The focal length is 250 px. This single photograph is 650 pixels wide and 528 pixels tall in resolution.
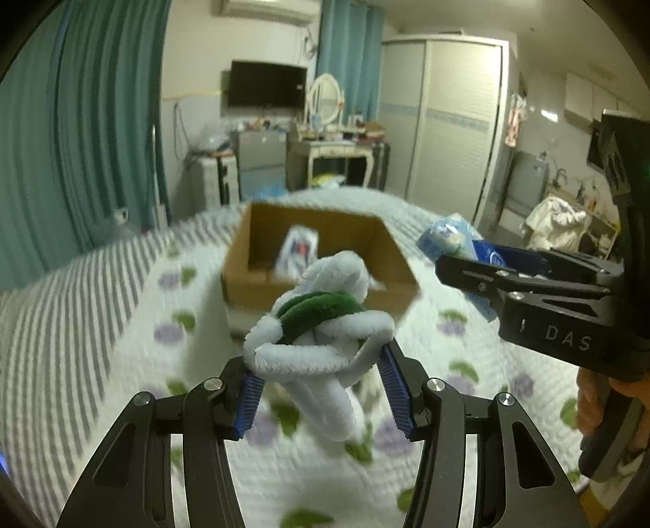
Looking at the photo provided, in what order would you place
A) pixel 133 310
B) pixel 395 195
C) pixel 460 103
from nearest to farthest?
pixel 133 310, pixel 460 103, pixel 395 195

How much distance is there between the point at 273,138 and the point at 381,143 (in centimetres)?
116.3

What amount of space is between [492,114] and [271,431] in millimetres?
2468

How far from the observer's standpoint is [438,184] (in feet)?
7.124

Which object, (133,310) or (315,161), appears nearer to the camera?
(133,310)

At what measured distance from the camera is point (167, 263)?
383 millimetres

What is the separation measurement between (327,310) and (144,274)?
15.90 inches

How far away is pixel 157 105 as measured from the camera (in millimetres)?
1264

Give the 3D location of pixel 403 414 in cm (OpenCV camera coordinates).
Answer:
(2.5, 4.4, 6.6)

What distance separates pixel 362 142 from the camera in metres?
2.101

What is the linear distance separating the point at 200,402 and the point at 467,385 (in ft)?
1.025

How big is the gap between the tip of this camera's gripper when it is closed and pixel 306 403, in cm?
3.9

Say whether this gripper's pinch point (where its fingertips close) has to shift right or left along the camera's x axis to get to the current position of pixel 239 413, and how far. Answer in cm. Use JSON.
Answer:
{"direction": "left", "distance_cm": 2.4}

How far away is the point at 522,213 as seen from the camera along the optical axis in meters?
2.323

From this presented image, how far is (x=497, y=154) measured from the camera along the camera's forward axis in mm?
1593

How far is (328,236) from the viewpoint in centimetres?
41.6

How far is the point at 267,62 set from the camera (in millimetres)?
1499

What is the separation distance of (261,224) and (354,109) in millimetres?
2510

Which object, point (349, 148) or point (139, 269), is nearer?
point (139, 269)

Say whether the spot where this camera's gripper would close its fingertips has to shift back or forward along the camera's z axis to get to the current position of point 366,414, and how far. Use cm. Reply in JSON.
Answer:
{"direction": "forward", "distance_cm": 10.0}

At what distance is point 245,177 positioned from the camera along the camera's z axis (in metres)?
1.676

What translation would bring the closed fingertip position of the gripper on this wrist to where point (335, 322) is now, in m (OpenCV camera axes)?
(0.005, -0.016, -0.039)

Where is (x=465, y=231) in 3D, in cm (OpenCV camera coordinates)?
(9.6, -2.8, 14.7)

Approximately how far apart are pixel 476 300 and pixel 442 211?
247.2 centimetres

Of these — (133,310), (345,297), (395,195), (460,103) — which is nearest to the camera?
(345,297)

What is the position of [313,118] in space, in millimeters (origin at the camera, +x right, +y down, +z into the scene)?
(-73, -1422, 2004)

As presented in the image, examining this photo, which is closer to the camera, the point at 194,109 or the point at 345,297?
the point at 345,297
